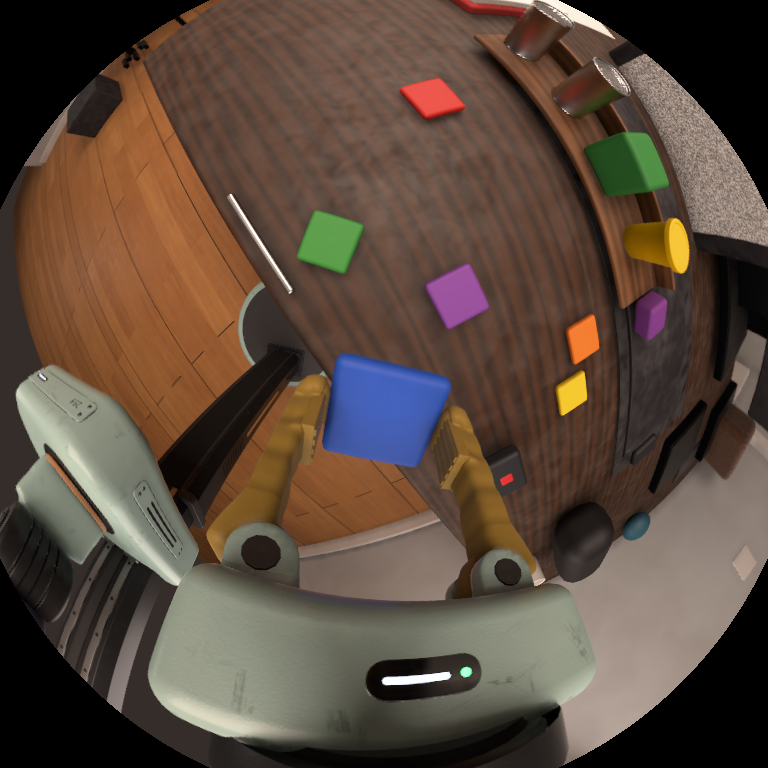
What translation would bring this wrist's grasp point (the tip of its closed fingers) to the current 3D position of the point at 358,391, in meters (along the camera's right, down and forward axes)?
(-0.012, -0.014, -0.011)

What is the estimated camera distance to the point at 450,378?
32.0 centimetres

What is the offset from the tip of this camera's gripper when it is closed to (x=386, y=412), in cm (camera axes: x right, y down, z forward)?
(0.2, -0.3, -0.6)

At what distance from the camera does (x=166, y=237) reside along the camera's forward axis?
777 mm

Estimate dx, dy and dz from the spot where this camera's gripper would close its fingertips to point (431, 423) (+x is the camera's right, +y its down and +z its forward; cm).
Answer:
(2.6, 0.4, -0.3)

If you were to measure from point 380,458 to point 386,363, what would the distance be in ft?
0.183

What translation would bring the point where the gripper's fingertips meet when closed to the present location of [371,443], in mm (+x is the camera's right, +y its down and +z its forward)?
(-6, 15, 2)

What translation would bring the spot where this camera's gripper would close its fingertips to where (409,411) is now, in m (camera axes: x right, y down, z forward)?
(0.014, -0.003, -0.006)

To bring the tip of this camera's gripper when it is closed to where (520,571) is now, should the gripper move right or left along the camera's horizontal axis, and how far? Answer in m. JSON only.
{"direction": "right", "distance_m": 0.039}

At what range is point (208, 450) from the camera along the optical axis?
14.24 inches

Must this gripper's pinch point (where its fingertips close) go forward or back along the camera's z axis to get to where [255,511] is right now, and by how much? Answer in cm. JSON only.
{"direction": "back", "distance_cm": 8.0}

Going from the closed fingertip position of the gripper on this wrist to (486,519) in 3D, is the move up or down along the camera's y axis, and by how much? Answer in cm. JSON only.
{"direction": "down", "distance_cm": 2.9}

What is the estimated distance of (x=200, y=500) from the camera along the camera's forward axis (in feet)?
0.968

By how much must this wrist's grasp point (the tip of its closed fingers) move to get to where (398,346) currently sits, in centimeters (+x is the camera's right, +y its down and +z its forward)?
(1.8, -6.2, 16.6)

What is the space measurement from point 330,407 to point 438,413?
5.6 cm

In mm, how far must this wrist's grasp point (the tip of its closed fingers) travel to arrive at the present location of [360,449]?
23

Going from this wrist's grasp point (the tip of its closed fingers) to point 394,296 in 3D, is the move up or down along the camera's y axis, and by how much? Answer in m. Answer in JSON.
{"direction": "up", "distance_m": 0.116}

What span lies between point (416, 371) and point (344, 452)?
61 millimetres

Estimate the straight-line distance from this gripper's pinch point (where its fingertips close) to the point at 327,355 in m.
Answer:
0.190

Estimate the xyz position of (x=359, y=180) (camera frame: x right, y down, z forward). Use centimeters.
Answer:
(-2.7, -22.3, 21.6)
